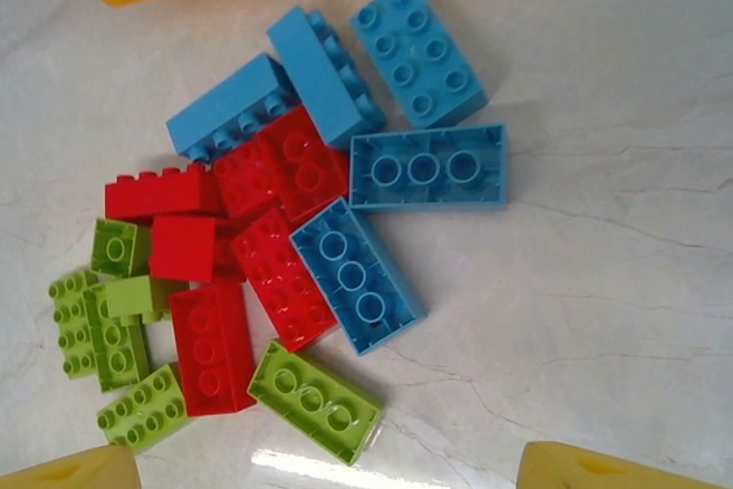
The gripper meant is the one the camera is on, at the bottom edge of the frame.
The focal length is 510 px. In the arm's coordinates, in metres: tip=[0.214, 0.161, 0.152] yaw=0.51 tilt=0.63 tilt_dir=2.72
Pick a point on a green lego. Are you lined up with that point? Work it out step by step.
Green lego: at (302, 392)
Where the gripper would land, going straight down: (457, 366)
Gap right in the picture ≈ -0.070 m
Gap up in the picture ≈ -0.013 m
Picture right, in the arm's axes = (cos(yaw), sin(yaw)) = (cos(0.51), sin(0.51)) = (0.873, 0.488)
Picture up, in the arm's axes = (-sin(yaw), cos(yaw)) = (-0.488, 0.873)
Move = gap right × picture right + gap up × picture up = -0.070 × (0.873, 0.488) + (-0.013) × (-0.488, 0.873) = (-0.055, -0.046) m
New position = tip + move = (0.214, 0.161) + (-0.055, -0.046) = (0.159, 0.115) m
Distance to move = √((-0.055)² + (-0.046)²) = 0.072 m
Lined up (within 0.02 m)? 0.072 ≥ 0.02, so no
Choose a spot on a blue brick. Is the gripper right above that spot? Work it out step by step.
Blue brick: at (430, 75)
Where the gripper would land, going straight down: (457, 366)
Gap right in the picture ≈ -0.005 m
Gap up in the picture ≈ 0.123 m
Picture right, in the arm's axes = (cos(yaw), sin(yaw)) = (cos(0.51), sin(0.51)) = (0.873, 0.488)
Picture up, in the arm's axes = (-sin(yaw), cos(yaw)) = (-0.488, 0.873)
Move = gap right × picture right + gap up × picture up = -0.005 × (0.873, 0.488) + 0.123 × (-0.488, 0.873) = (-0.064, 0.105) m
New position = tip + move = (0.214, 0.161) + (-0.064, 0.105) = (0.150, 0.266) m
Distance to move = √((-0.064)² + 0.105²) = 0.123 m
Lined up (within 0.02 m)? 0.123 ≥ 0.02, so no
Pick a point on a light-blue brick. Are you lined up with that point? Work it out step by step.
Light-blue brick: at (256, 94)
Where the gripper would land, going straight down: (457, 366)
Gap right in the picture ≈ -0.082 m
Gap up in the picture ≈ 0.125 m
Picture right, in the arm's axes = (cos(yaw), sin(yaw)) = (cos(0.51), sin(0.51)) = (0.873, 0.488)
Picture up, in the arm's axes = (-sin(yaw), cos(yaw)) = (-0.488, 0.873)
Move = gap right × picture right + gap up × picture up = -0.082 × (0.873, 0.488) + 0.125 × (-0.488, 0.873) = (-0.133, 0.069) m
New position = tip + move = (0.214, 0.161) + (-0.133, 0.069) = (0.081, 0.230) m
Distance to move = √((-0.133)² + 0.069²) = 0.150 m
Lined up (within 0.02 m)? 0.150 ≥ 0.02, so no
